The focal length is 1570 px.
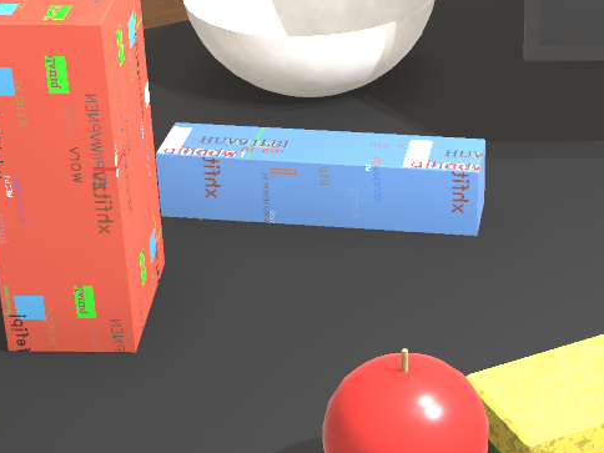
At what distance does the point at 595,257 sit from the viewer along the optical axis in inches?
33.81

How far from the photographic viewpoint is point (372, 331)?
803 millimetres

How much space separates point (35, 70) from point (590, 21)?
0.332 metres

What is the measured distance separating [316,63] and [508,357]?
0.296m

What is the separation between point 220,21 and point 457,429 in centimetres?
52.7

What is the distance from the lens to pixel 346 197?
2.915 ft

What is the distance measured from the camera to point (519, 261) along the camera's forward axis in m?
0.859

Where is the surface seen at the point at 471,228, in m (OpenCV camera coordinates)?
(0.095, 0.001, 0.882)

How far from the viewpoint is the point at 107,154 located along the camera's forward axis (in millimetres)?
741

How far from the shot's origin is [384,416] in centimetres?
64.1

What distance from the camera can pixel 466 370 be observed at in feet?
2.524

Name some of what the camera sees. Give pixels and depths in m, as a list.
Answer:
- box [66,151]: 0.742 m
- sponge [584,408]: 0.690 m
- bowl [311,8]: 1.138 m

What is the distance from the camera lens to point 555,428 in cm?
67.8

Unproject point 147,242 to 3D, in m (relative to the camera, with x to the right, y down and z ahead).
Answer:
(-0.080, 0.008, 0.823)
